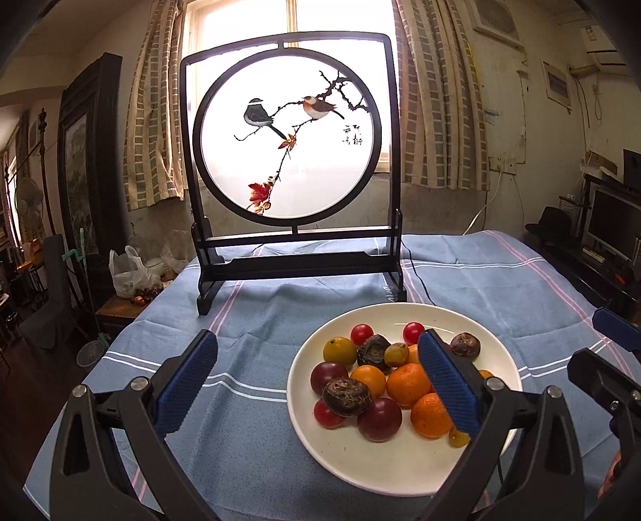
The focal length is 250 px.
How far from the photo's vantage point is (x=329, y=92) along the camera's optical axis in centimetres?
31.5

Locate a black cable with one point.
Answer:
[417, 275]

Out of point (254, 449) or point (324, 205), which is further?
point (324, 205)

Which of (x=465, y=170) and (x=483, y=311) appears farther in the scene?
(x=465, y=170)

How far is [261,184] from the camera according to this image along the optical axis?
0.37 m

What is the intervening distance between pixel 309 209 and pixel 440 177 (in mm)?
689

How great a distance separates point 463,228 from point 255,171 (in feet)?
3.47

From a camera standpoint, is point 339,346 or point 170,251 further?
point 170,251

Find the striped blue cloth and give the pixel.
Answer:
[259,461]

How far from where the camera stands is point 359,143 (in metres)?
0.35

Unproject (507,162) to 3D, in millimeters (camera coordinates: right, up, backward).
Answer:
(953, 505, -883)

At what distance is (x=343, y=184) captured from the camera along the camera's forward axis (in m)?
0.38

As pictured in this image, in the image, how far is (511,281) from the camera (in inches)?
15.61

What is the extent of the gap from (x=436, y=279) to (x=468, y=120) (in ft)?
2.50

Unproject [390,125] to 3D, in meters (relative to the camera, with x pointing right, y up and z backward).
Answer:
(0.114, 0.214, -0.327)

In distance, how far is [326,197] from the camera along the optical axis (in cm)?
38.5

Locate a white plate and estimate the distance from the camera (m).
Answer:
(381, 468), 0.152 m

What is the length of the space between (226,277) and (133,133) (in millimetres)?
906

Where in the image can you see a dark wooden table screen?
(298, 167)

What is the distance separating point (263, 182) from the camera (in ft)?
1.20

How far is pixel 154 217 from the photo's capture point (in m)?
1.14

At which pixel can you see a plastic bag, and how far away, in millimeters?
(127, 272), 887 millimeters
